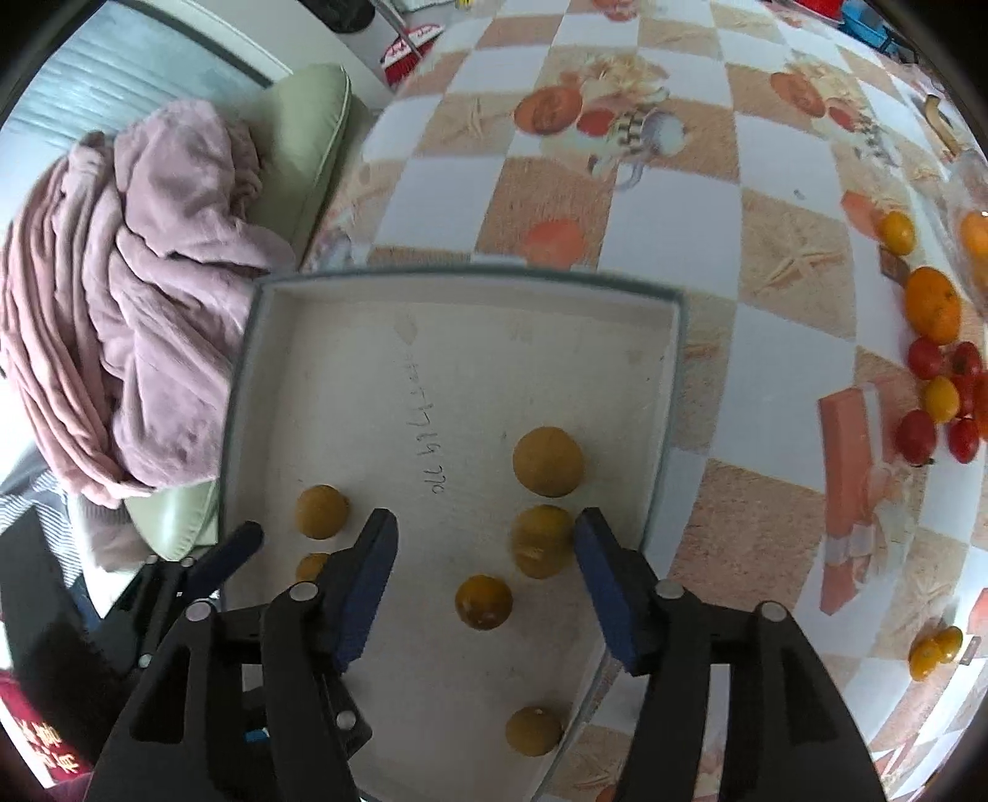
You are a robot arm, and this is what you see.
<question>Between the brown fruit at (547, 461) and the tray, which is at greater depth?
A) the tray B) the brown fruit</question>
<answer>A)</answer>
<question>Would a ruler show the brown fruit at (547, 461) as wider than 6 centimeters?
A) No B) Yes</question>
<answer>A)</answer>
